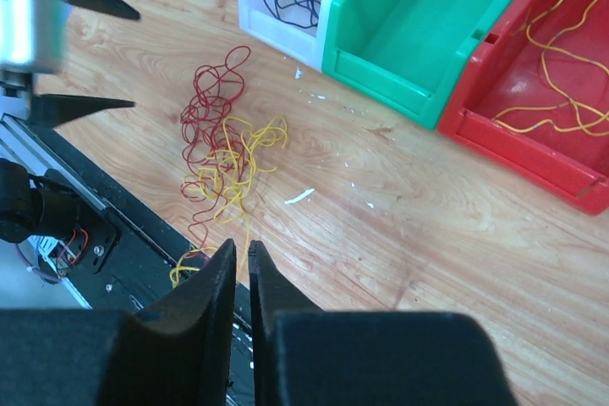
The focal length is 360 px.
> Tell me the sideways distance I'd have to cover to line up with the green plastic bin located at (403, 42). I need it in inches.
5.6 inches right
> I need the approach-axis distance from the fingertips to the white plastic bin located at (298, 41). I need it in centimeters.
26.7 centimeters
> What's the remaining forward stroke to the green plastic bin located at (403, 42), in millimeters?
257 millimeters
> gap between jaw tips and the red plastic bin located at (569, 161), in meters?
0.237 meters
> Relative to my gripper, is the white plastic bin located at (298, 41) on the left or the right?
Right
